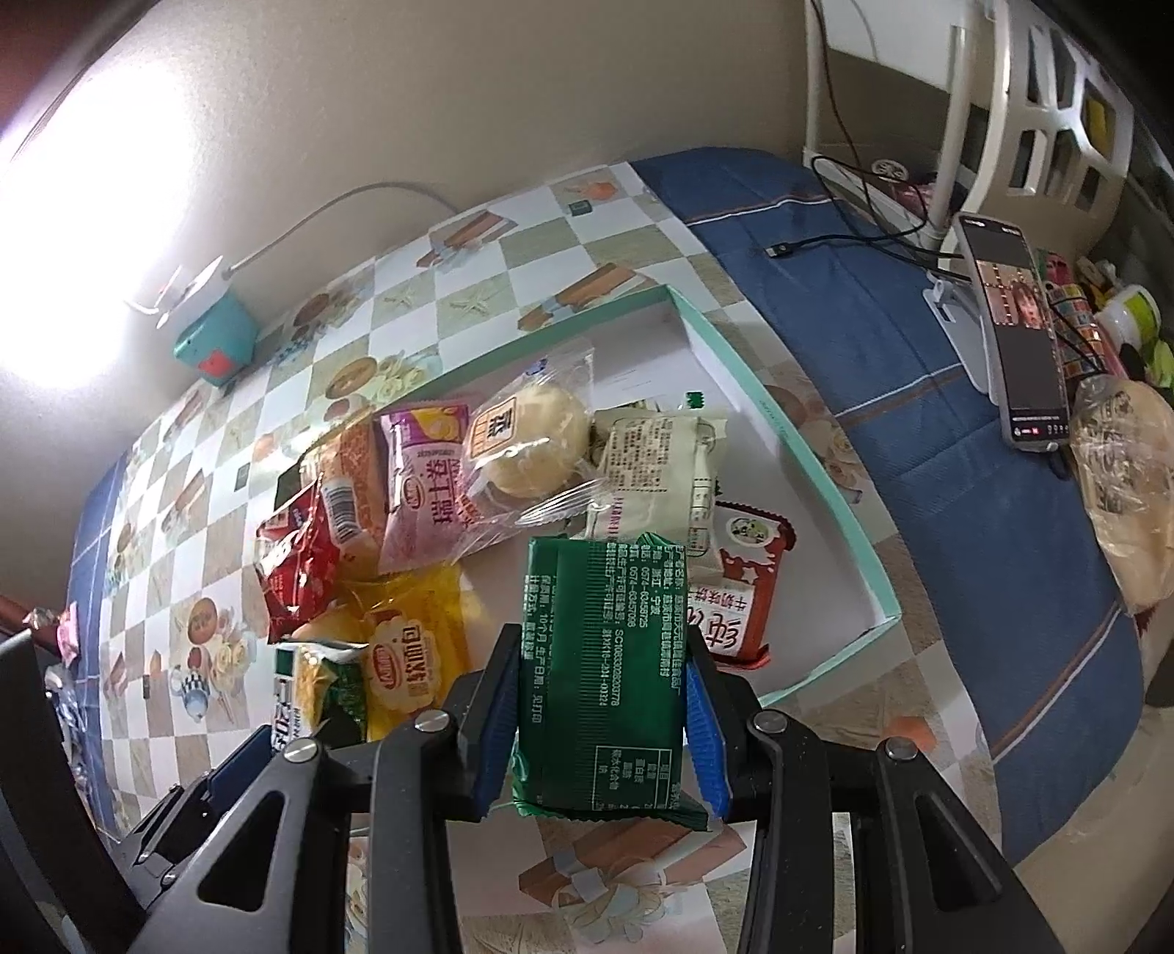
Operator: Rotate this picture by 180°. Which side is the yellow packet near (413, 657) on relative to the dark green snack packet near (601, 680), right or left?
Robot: right
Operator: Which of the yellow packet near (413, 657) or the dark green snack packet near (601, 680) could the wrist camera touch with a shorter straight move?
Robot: the dark green snack packet
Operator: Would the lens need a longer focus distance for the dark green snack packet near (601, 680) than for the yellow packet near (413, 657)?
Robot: no
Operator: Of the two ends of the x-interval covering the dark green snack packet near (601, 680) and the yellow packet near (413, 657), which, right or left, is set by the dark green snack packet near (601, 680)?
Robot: right
